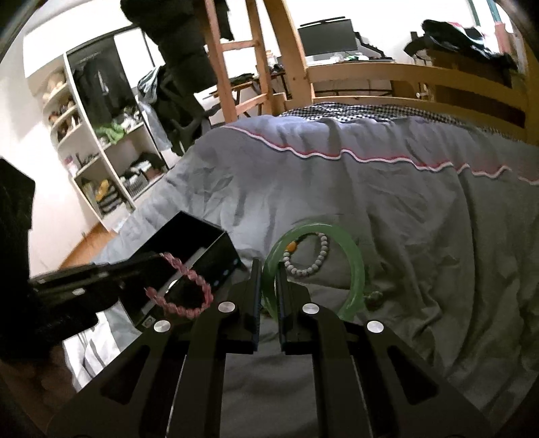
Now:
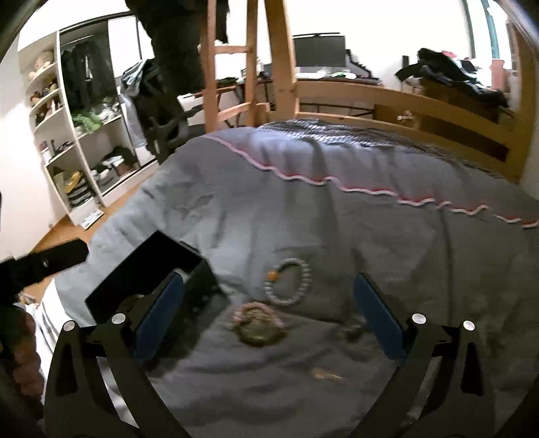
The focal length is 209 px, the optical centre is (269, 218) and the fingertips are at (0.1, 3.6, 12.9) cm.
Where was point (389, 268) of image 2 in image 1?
[409, 231]
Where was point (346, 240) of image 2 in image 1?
[363, 207]
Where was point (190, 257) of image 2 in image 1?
[212, 232]
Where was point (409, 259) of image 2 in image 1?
[430, 222]
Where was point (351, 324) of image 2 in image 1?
[372, 290]
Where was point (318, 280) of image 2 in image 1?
[336, 247]
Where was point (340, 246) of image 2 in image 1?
[357, 212]
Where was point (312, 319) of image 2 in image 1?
[331, 287]
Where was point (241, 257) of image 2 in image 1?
[261, 231]
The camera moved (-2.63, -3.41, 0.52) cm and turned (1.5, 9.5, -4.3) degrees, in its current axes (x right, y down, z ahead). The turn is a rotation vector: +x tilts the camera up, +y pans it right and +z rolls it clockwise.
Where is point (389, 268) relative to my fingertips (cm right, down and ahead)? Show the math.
Same point in image 1: (409, 231)
Lens distortion: too large to triangulate
Depth ≈ 25.4 cm
Right of the camera ≈ 17.0 cm
Down from the camera ≈ 7.1 cm
Offset = (right, down, depth) − fingertips = (17.0, 7.1, 25.4) − (0.1, 3.6, 12.9) = (16.9, 3.5, 12.5) cm
Between the fingers? no
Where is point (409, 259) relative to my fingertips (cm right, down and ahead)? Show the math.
Same point in image 1: (430, 222)
Lens distortion: too large to triangulate
Depth ≈ 25.5 cm
Right of the camera ≈ 20.8 cm
Down from the camera ≈ 6.2 cm
Offset = (right, down, depth) − fingertips = (20.8, 6.2, 25.5) − (0.1, 3.6, 12.9) = (20.7, 2.6, 12.6) cm
Between the fingers? no
